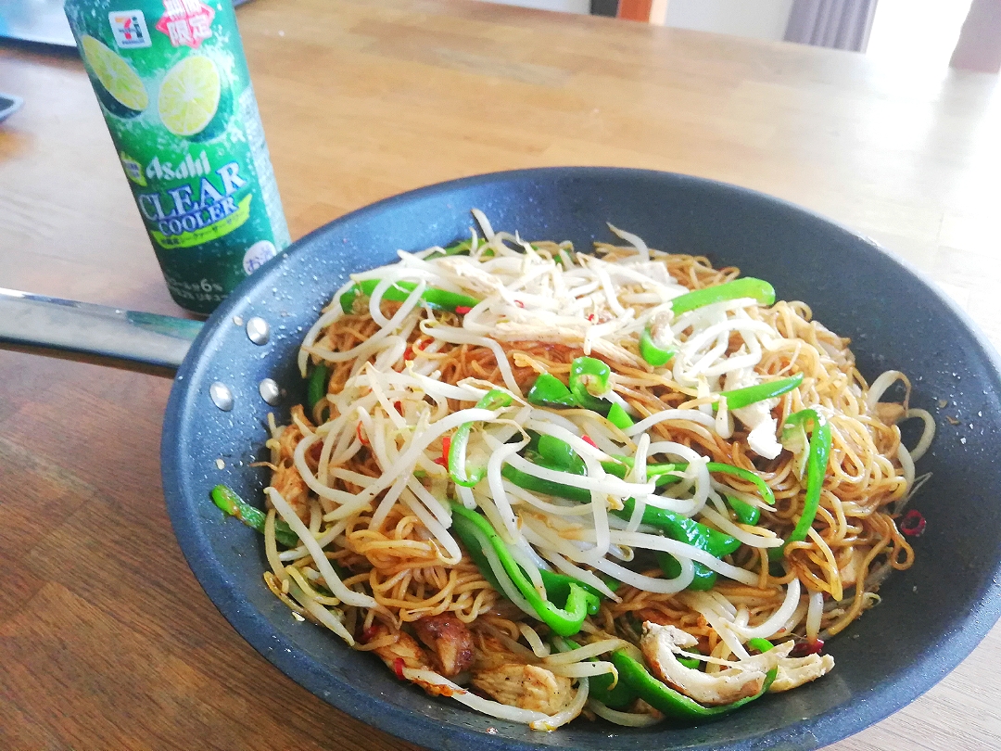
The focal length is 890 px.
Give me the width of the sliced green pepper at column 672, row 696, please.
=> ~0.8 centimeters
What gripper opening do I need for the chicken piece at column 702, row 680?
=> ~1.9 centimeters
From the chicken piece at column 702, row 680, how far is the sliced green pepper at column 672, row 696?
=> ~1.1 centimeters
